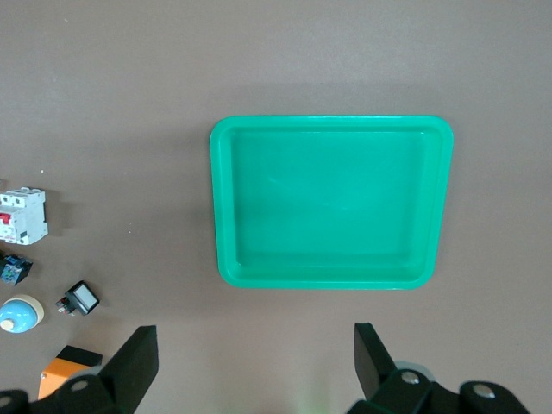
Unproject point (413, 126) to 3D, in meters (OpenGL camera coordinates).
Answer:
(0.180, 0.109, -0.441)

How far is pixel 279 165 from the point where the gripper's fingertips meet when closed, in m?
0.35

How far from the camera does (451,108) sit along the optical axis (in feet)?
1.48

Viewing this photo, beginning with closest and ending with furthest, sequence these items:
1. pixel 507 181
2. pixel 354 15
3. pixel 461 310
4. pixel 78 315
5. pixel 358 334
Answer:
pixel 358 334, pixel 354 15, pixel 507 181, pixel 461 310, pixel 78 315

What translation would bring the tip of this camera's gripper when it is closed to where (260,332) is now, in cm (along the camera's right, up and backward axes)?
(-1.9, -15.7, -41.9)

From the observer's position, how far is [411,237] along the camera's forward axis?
0.51m

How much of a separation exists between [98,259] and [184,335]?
19.7 centimetres

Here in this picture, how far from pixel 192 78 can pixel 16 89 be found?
0.836ft

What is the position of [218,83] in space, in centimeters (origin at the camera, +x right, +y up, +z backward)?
(-8.1, 17.1, -45.6)

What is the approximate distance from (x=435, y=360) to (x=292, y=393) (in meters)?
0.27

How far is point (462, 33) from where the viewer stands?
0.42m

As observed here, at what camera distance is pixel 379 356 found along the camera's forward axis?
0.388 ft

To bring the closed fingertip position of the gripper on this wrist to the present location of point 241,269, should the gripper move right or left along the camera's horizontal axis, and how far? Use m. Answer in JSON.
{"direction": "left", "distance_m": 0.049}

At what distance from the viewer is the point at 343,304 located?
21.93 inches

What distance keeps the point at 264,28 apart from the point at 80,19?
0.802 feet

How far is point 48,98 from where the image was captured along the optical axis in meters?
0.47

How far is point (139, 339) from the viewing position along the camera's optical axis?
0.13 metres

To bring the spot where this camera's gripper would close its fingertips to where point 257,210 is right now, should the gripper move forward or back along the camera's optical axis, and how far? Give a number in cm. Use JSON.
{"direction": "forward", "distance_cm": 34.8}

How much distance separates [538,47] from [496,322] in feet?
1.38

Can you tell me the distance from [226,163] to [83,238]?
27.6cm

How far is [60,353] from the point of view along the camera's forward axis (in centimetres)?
59.5

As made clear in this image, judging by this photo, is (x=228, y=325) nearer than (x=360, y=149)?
No

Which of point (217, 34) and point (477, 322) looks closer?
point (217, 34)

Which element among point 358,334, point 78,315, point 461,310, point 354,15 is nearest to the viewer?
point 358,334

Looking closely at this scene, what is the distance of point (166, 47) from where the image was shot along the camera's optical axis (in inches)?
17.47

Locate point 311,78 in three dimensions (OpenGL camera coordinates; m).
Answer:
(0.045, 0.174, -0.449)

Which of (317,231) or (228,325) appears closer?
(317,231)
